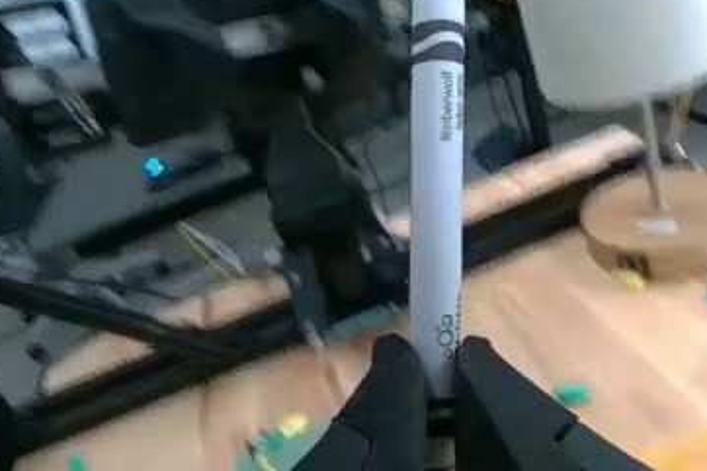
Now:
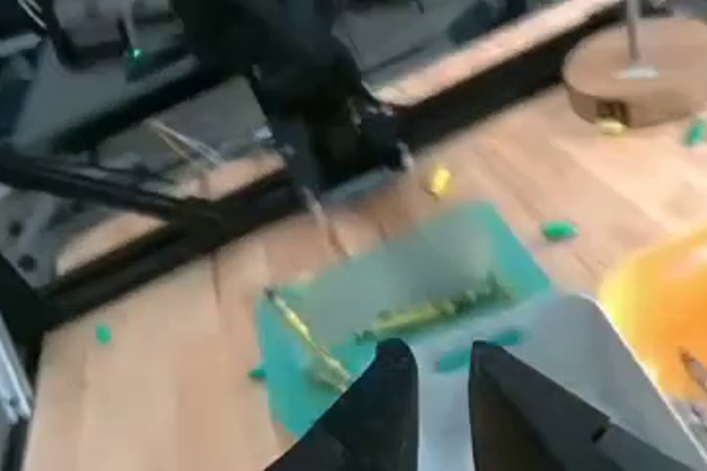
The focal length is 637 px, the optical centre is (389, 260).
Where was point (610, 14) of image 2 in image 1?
[631, 161]
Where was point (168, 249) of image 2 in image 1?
[160, 374]
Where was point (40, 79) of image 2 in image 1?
[66, 182]
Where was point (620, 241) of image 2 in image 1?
[639, 408]
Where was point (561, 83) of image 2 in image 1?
[579, 227]
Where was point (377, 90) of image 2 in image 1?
[391, 221]
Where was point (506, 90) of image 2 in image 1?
[522, 231]
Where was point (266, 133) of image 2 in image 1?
[277, 259]
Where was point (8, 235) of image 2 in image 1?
[21, 326]
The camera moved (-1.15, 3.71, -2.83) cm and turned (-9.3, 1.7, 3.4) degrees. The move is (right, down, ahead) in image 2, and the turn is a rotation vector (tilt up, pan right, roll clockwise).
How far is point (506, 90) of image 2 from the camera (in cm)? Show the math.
Same point in image 1: (522, 231)
Lens distortion: small
Corrected for the turn = (522, 231) rotated by (9.3, -1.7, -3.4) degrees = (500, 119)
Disparity in y = 119 - 90 = 29 px
Pixels from centre = 119 - 260 = -141 px
Depth = (focal length * move down - pixels from centre * move ahead) / disparity = (637 * 3.71 - (-141) * (-2.83)) / 29 = (2363.27 - 399.03) / 29 = 1964.24 / 29 = 67.7 cm
